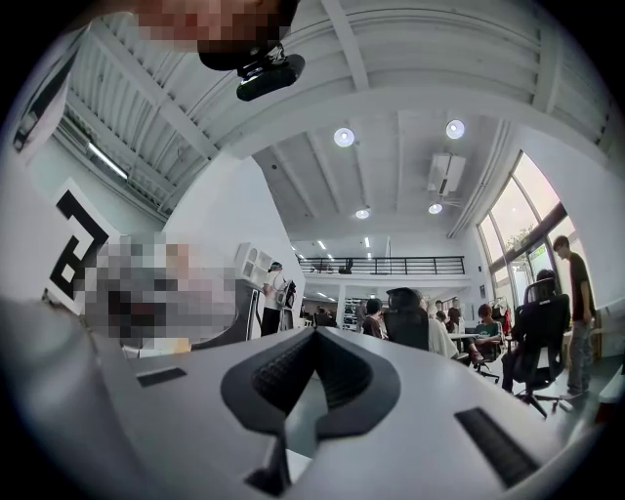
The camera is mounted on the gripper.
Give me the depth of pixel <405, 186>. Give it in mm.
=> 5047 millimeters
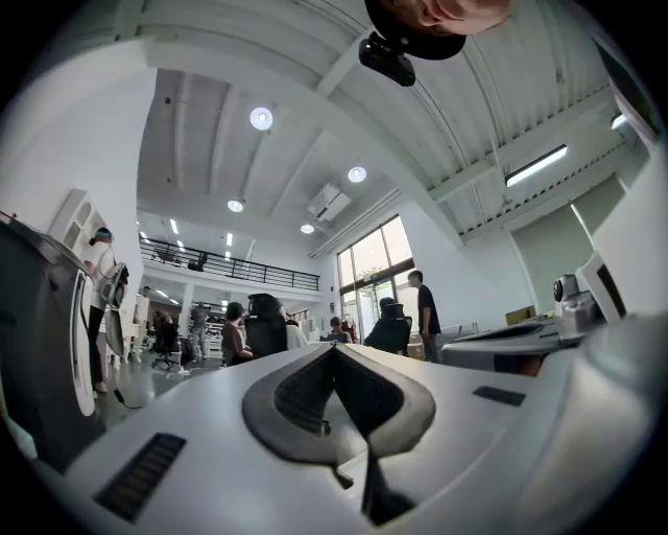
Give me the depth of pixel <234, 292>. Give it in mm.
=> 5314 millimeters
